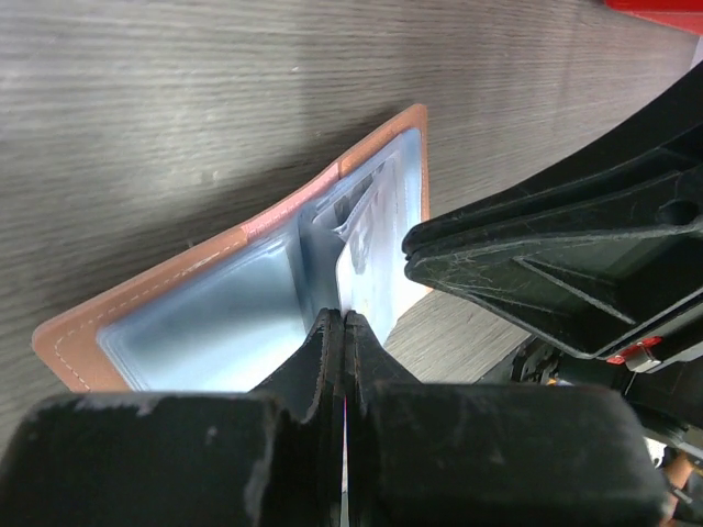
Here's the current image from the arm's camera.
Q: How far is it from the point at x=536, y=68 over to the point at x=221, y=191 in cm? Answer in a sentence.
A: The point at x=536, y=68 and the point at x=221, y=191 sit about 21.0 cm from each other.
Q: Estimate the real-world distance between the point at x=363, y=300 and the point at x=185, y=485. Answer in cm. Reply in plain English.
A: Straight-line distance, the point at x=363, y=300 to the point at x=185, y=485: 12.6 cm.
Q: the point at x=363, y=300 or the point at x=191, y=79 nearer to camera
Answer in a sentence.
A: For the point at x=363, y=300 versus the point at x=191, y=79, closer to the camera is the point at x=191, y=79.
